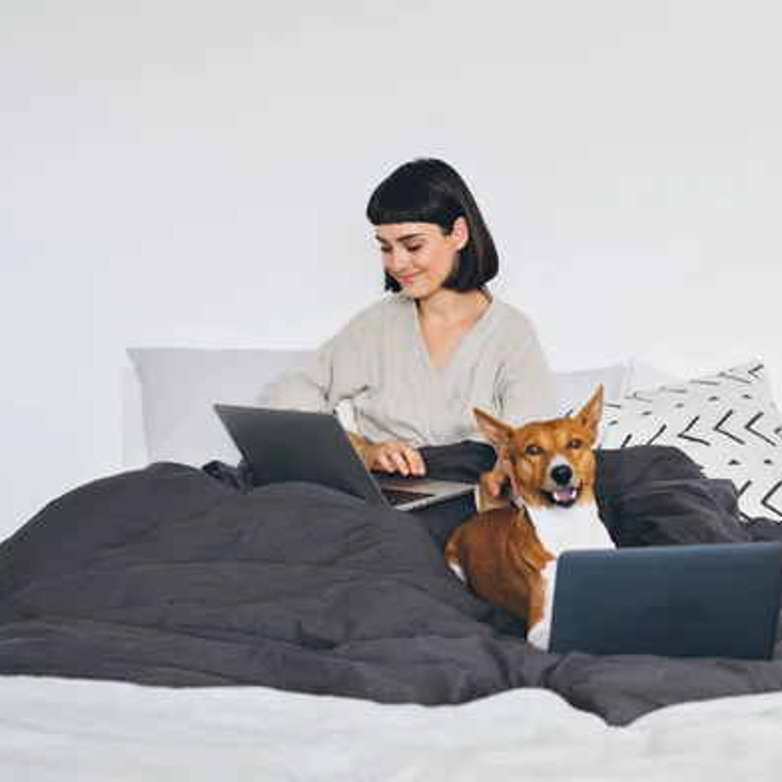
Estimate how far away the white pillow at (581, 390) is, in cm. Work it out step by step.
Opposite edges: (551, 394), (624, 386)
True size: about 17.0 cm
Apparent size = sqrt((624 - 551)^2 + (394 - 386)^2) = 73 px
Focal length: about 1270 px
Distance = focal length * true size / apparent size = 1270 * 17.0 / 73 = 295.8 cm
